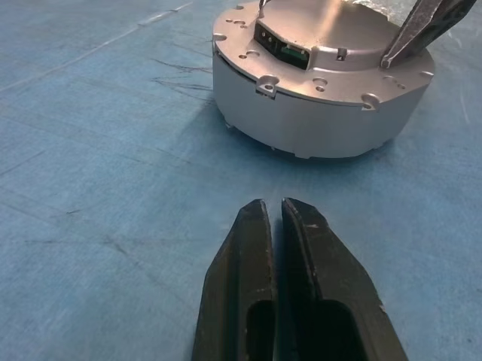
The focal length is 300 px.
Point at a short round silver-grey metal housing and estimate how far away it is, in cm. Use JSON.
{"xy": [319, 97], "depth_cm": 9.8}
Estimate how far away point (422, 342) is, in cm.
8.3
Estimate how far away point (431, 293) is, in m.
0.09
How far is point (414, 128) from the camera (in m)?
0.15
